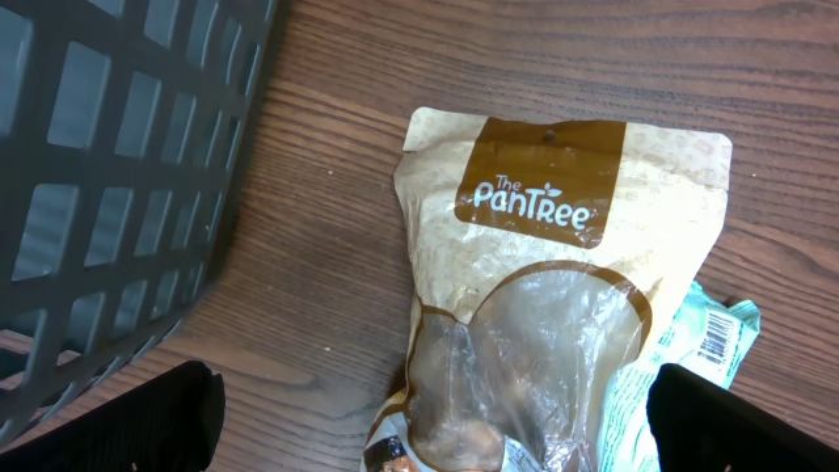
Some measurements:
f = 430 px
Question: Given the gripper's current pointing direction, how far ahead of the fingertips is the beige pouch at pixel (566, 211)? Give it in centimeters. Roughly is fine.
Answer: 11

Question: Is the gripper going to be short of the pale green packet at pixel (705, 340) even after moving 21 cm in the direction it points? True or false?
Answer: false

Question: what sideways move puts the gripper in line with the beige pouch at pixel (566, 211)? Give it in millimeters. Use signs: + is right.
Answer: 67

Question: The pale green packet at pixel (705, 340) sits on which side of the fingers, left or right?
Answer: right

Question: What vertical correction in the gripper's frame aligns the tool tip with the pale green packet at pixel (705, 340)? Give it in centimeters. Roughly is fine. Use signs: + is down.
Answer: 7

